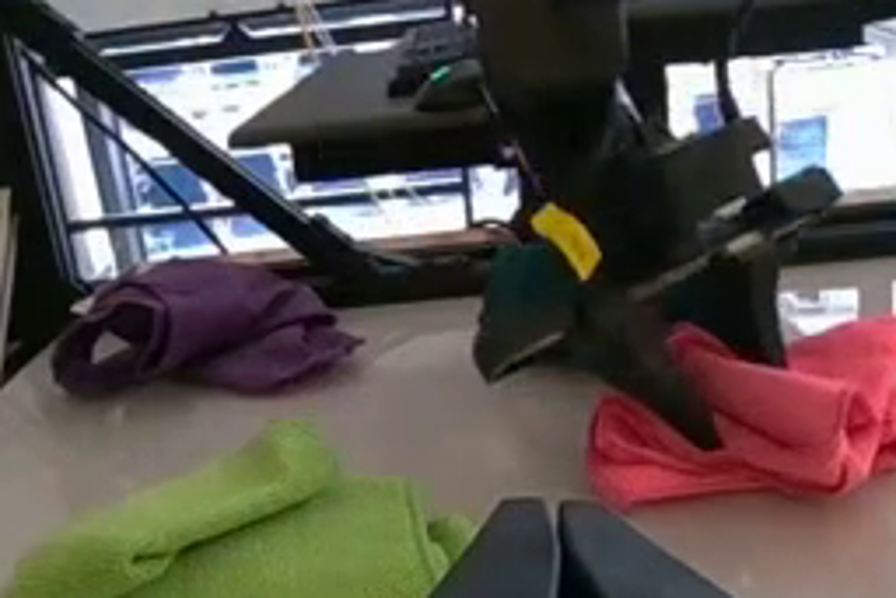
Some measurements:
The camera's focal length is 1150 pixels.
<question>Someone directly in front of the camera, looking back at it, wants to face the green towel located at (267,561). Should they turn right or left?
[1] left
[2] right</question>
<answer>[2] right</answer>
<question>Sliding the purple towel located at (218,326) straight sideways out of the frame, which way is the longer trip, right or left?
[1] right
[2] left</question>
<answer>[1] right</answer>
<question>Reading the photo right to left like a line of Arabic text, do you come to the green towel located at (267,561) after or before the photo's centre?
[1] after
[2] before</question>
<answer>[1] after</answer>
